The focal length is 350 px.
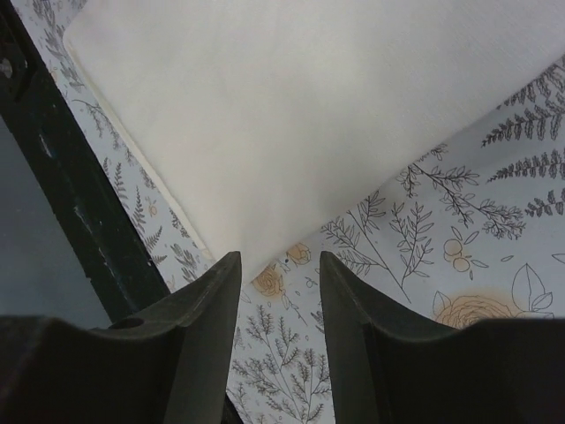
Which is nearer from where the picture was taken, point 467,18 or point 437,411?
point 437,411

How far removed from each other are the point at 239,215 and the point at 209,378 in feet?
0.57

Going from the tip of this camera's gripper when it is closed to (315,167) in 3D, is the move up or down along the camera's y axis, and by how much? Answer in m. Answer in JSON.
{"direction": "up", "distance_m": 0.049}

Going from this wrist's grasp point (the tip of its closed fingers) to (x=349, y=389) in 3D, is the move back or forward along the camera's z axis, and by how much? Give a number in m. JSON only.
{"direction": "back", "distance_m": 0.065}

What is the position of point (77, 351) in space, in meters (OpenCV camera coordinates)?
(-0.023, 0.015, 0.038)

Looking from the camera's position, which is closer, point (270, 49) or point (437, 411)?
point (437, 411)

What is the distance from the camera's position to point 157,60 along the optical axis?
0.26 metres

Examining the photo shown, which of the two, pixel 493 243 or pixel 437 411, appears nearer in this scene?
pixel 437 411

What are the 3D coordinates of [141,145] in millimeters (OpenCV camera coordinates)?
(-118, -59, 288)

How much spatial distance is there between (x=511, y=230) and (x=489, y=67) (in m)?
0.08

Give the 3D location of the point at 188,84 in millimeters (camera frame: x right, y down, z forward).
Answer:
(-68, -95, 250)

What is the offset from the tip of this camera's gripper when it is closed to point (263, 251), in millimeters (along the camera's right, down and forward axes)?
(-13, 7, 104)

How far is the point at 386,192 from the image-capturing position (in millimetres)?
198

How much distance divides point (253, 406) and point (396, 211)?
226mm

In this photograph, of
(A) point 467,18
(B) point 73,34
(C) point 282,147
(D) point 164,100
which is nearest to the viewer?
(A) point 467,18

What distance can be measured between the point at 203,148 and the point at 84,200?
19.2 cm

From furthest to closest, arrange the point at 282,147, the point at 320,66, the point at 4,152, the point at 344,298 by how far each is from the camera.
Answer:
the point at 4,152 → the point at 282,147 → the point at 320,66 → the point at 344,298

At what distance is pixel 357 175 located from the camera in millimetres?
204

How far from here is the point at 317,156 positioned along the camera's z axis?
213 millimetres

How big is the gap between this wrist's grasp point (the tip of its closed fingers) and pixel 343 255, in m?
0.08

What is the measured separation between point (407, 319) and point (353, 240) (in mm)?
141

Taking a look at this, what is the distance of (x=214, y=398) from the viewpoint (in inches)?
3.70

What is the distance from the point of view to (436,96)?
0.565 feet

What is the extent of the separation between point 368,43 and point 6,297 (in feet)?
2.24

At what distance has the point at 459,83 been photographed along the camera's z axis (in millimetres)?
166

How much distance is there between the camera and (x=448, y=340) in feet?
0.13

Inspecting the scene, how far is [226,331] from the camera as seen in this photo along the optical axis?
0.11 metres
